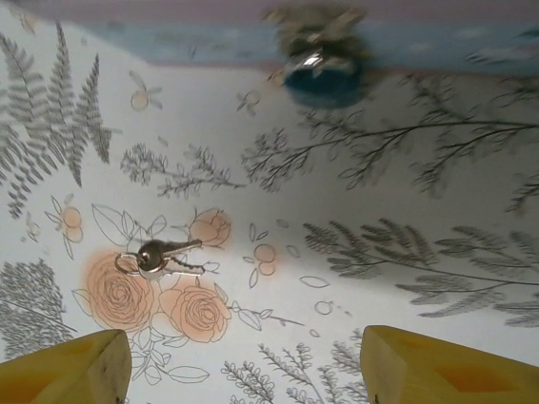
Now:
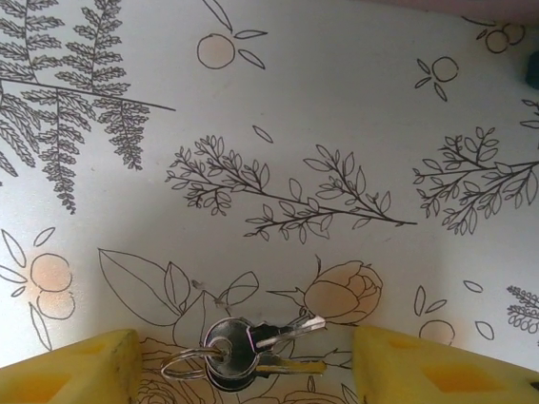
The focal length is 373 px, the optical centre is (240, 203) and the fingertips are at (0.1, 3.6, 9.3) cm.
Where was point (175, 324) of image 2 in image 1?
[127, 245]
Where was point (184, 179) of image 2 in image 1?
[128, 166]
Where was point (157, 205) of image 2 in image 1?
[117, 181]
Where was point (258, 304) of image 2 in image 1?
[167, 234]
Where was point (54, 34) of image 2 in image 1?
[71, 100]
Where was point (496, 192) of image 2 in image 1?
[289, 166]
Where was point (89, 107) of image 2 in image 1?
[86, 133]
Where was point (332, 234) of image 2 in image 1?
[201, 193]
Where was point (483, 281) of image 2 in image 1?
[288, 220]
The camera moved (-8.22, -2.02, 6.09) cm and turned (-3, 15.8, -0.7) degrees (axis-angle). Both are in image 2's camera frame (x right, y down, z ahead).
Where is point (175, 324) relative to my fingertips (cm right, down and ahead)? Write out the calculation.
Match in image 1: (127, 245)
Lens distortion: small
With the camera's turn undone = (127, 245) rotated by (3, -15.8, 0.7) degrees = (1, 227)
Parallax in x = 1 - 175 = -174 px
Pixels from centre = 1 - 240 = -239 px
Depth = (focal length * move right - pixels from centre * move ahead) / parallax = (373 * (-8.22) - (-239) * 6.09) / (-174) = (-3066.06 - (-1455.51)) / (-174) = -1610.55 / (-174) = 9.3 cm
Right of the camera = (x - centre x) * depth / focal length = (175 - 240) * 9.3 / 373 = -1.6 cm
Down from the camera = (y - centre y) * depth / focal length = (324 - 203) * 9.3 / 373 = 3.0 cm
From the fingertips = (right, down, depth) - fingertips = (-1.6, 3.0, 9.3) - (0.1, 3.6, 9.3) = (-1.7, -0.6, 0.0) cm
Between the fingers? yes
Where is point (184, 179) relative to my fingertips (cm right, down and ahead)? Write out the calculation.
Match in image 1: (128, 166)
Lens distortion: small
With the camera's turn undone = (128, 166) rotated by (3, -15.8, 0.7) degrees = (2, 137)
Parallax in x = 2 - 184 = -182 px
Pixels from centre = 2 - 240 = -238 px
Depth = (focal length * move right - pixels from centre * move ahead) / parallax = (373 * (-8.22) - (-238) * 6.09) / (-182) = (-3066.06 - (-1449.42)) / (-182) = -1616.64 / (-182) = 8.9 cm
Right of the camera = (x - centre x) * depth / focal length = (184 - 240) * 8.9 / 373 = -1.3 cm
Down from the camera = (y - centre y) * depth / focal length = (179 - 203) * 8.9 / 373 = -0.6 cm
From the fingertips = (right, down, depth) - fingertips = (-1.3, -0.6, 8.9) - (0.1, 3.6, 9.3) = (-1.4, -4.2, -0.4) cm
Between the fingers? no
